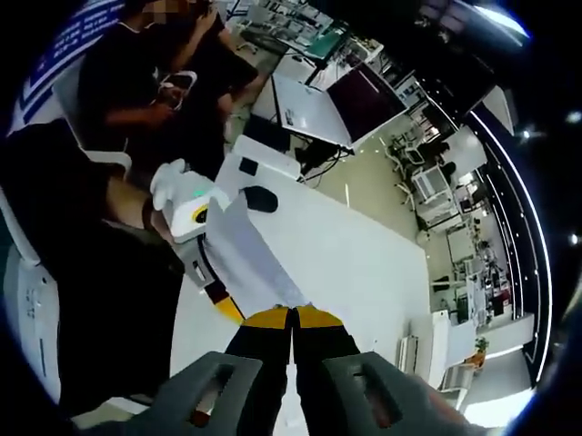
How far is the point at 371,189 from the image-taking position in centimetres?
248.2

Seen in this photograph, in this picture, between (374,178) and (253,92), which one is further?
(374,178)

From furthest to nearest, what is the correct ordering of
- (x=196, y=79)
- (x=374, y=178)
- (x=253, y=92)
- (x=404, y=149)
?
(x=404, y=149)
(x=374, y=178)
(x=253, y=92)
(x=196, y=79)

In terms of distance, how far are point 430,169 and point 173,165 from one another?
316.8cm

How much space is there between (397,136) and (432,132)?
96.8 cm

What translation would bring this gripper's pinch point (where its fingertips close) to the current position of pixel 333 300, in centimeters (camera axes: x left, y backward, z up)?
(-10.7, -37.0, -16.9)

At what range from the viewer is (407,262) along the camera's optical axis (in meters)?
0.806

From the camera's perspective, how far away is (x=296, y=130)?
1.592 feet

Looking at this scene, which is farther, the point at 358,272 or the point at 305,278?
the point at 358,272

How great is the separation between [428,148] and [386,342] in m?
3.433

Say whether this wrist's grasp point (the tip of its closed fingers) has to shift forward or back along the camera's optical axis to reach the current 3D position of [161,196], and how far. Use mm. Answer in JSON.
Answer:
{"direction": "forward", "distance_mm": 30}

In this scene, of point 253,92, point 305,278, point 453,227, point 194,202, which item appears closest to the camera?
point 194,202

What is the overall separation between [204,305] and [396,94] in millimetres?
771

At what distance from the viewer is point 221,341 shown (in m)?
0.317

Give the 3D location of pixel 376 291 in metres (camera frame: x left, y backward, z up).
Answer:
(-0.307, -0.605, -0.253)

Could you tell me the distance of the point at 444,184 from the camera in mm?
2149

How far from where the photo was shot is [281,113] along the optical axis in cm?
48.5

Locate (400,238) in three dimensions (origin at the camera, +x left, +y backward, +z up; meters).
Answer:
(-0.542, -0.840, -0.089)

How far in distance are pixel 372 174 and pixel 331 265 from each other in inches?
100.75

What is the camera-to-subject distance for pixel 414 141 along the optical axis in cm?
299.2

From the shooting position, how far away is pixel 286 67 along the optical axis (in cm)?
127.1

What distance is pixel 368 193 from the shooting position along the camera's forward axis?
7.887ft

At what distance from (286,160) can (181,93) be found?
576mm

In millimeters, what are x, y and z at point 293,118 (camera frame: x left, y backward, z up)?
(-6, -498, 295)

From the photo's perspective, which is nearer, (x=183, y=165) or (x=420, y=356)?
(x=183, y=165)

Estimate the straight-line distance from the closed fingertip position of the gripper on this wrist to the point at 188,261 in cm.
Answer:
14.8

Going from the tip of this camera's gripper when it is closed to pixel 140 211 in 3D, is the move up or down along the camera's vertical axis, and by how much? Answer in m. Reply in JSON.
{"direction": "up", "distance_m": 0.071}
